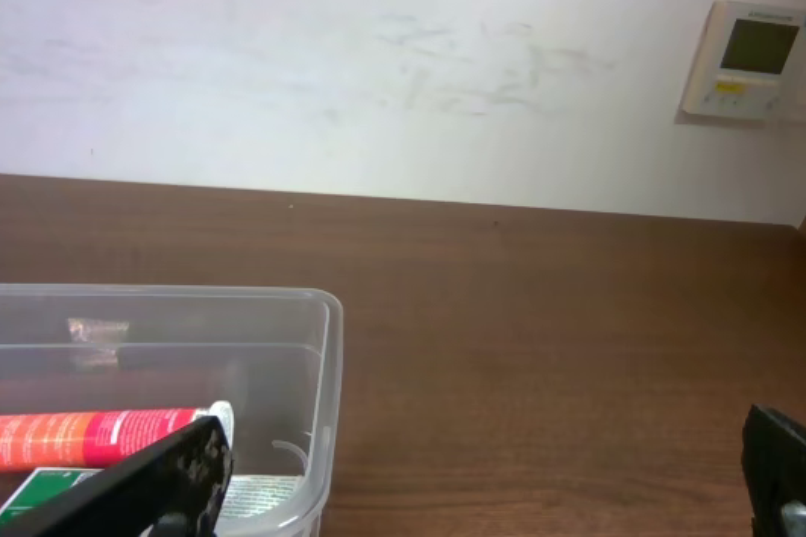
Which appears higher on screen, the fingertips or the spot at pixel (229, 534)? the fingertips
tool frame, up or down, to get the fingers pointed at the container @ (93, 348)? down
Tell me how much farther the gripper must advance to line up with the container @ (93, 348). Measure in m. about 0.148 metres
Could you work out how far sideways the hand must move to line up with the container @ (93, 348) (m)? left 0.202 metres
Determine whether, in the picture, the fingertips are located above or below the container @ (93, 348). below
